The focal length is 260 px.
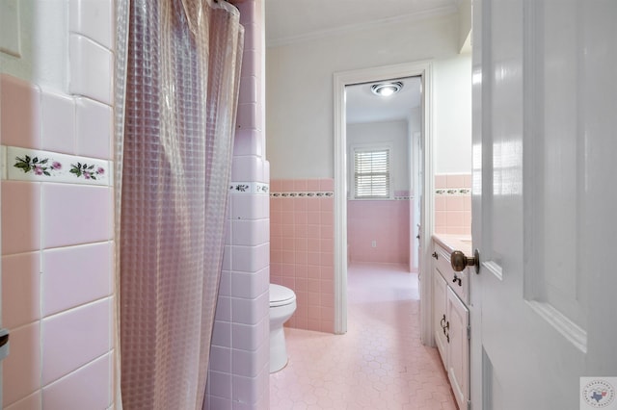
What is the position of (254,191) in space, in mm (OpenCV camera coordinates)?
(-221, -58, 1092)

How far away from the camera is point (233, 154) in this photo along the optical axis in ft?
3.67

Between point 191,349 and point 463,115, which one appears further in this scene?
point 463,115

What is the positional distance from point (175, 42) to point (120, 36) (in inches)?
12.2

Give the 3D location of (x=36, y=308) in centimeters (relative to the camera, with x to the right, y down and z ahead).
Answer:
(-40, 15, 38)

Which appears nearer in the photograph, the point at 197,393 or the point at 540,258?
the point at 540,258

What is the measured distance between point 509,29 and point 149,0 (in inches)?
34.5

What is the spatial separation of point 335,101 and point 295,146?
483 millimetres

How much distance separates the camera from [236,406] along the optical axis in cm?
110

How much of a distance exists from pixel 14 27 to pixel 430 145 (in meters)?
2.08

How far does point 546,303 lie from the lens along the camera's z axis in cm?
40

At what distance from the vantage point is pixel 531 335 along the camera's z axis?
1.38 feet

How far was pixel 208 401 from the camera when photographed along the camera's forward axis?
1.14 meters

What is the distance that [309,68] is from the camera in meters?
2.19

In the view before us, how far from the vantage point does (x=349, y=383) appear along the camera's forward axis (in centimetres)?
155

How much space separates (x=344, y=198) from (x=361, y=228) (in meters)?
2.58

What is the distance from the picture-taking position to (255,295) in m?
1.08

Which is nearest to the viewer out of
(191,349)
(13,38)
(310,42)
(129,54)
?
(13,38)

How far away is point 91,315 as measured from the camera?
0.45 meters

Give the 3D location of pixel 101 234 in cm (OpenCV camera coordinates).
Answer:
(-36, 5, 46)

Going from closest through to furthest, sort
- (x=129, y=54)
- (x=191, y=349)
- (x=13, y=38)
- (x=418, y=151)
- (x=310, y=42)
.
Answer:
(x=13, y=38) → (x=129, y=54) → (x=191, y=349) → (x=310, y=42) → (x=418, y=151)

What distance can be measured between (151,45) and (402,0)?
1817 millimetres

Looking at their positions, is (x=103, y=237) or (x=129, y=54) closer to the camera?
(x=103, y=237)
